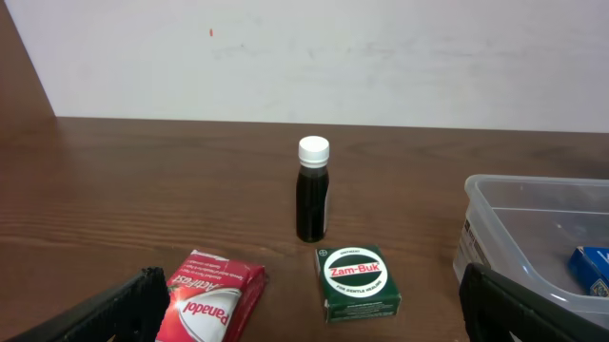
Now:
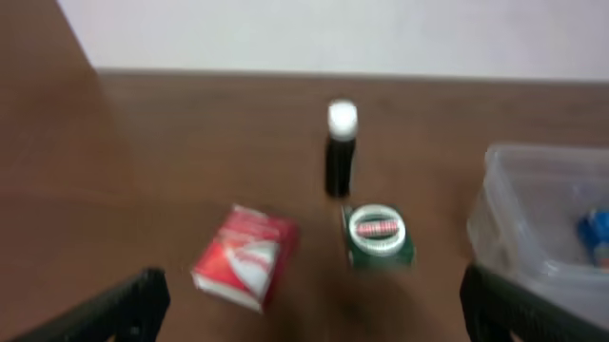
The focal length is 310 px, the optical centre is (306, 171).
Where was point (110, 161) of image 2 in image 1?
[56, 207]
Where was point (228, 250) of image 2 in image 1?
[180, 301]
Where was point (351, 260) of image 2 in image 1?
[327, 310]
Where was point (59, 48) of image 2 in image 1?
[20, 95]
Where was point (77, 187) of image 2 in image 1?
[7, 236]
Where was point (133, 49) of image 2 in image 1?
[102, 98]
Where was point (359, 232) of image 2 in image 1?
[335, 277]
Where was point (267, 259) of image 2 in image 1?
[226, 311]
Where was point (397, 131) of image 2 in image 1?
[371, 174]
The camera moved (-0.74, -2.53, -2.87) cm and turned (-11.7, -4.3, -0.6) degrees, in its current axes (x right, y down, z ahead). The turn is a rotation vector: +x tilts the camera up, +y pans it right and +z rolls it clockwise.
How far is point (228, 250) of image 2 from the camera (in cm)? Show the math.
Same point in image 1: (180, 301)
Lens distortion: small
Without the rotation = (180, 301) rotated by (11.7, 4.3, 0.6) degrees = (212, 228)
Shift in y = 228 − 250 = -22 px
Pixels from centre = 228 − 171 = 57 px
Depth = (focal length × move down − pixels from centre × move ahead) / shift = (310 × (-2.53) − 57 × (-2.87)) / (-22) = (-784.3 − (-163.59)) / (-22) = -620.71 / (-22) = 28.2 cm
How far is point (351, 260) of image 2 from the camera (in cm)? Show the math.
Same point in image 1: (327, 310)
Lens distortion: small
Without the rotation = (327, 310) rotated by (11.7, 4.3, 0.6) degrees = (347, 240)
Shift in y = 240 − 260 = -20 px
Pixels from centre = 240 − 171 = 69 px
Depth = (focal length × move down − pixels from centre × move ahead) / shift = (310 × (-2.53) − 69 × (-2.87)) / (-20) = (-784.3 − (-198.03)) / (-20) = -586.27 / (-20) = 29.3 cm
